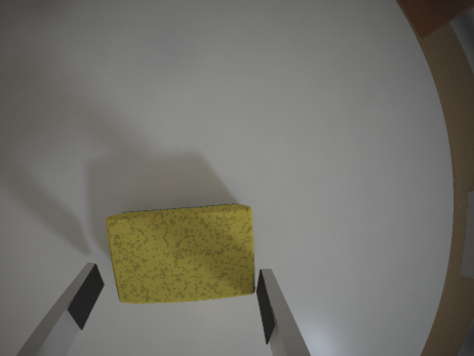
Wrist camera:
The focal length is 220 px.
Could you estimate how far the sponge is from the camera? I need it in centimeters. About 11.9 cm
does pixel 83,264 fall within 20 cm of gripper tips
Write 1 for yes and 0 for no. 1
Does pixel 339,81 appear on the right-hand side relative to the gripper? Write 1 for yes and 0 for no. 1
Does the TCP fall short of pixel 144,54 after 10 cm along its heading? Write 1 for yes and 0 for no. 0
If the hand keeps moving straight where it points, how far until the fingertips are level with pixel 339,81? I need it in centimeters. About 9.6 cm
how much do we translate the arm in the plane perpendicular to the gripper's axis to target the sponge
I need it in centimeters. 0.7 cm right; 2.2 cm up
